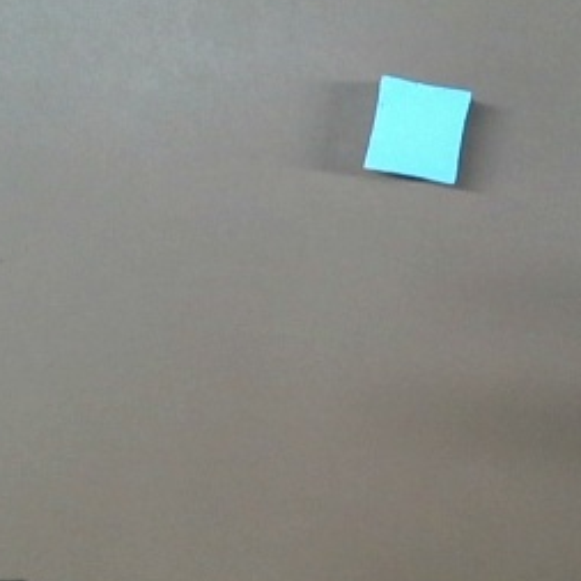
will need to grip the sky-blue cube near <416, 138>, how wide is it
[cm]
5.7 cm or so.

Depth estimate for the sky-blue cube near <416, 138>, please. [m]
About 0.565 m from the camera.

